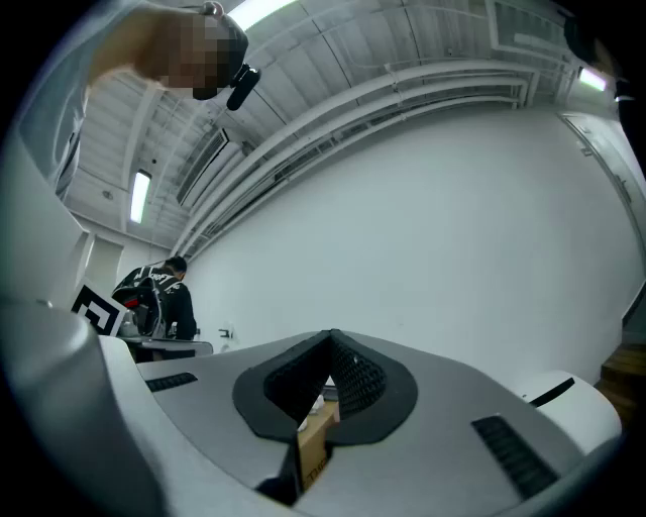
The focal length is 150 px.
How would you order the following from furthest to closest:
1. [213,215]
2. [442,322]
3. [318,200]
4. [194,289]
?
[194,289], [213,215], [318,200], [442,322]

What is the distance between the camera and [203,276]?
7.265 ft

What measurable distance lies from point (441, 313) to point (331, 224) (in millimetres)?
950

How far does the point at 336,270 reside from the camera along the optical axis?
104.5 centimetres

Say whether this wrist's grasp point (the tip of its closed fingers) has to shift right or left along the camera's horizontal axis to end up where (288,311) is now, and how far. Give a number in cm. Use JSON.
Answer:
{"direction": "left", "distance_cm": 30.2}

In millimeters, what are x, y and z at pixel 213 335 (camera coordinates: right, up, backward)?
(-1482, -1017, -1581)

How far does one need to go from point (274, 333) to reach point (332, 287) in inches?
25.50

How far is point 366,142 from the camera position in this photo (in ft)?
4.291

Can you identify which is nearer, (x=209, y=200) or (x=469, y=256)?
(x=469, y=256)

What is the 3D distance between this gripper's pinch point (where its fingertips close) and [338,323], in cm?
89.7

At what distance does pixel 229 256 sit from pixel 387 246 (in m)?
1.954

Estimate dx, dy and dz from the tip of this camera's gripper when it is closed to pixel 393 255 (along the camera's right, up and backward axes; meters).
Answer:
(0.406, 0.063, -0.781)

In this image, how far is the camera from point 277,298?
1.234 meters

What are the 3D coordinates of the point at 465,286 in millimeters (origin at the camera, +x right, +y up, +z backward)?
(728, -151, -634)

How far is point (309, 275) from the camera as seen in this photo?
1146 mm

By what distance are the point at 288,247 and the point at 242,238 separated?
2.943 ft

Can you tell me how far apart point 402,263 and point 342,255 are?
0.398m

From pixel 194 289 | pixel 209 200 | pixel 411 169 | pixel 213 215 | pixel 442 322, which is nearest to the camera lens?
pixel 442 322

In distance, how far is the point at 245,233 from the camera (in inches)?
71.96

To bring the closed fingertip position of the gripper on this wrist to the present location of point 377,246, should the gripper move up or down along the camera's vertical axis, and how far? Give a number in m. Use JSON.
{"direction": "up", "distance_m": 0.122}

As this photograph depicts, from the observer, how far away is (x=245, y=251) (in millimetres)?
1694

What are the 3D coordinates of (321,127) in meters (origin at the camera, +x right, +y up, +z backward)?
(-0.054, 1.137, -1.097)

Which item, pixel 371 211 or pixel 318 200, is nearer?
pixel 371 211

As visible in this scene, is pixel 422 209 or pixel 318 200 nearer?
pixel 422 209

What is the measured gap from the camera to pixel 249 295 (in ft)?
4.681

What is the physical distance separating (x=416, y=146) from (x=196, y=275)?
3831 millimetres

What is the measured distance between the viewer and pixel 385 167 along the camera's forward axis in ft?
3.663
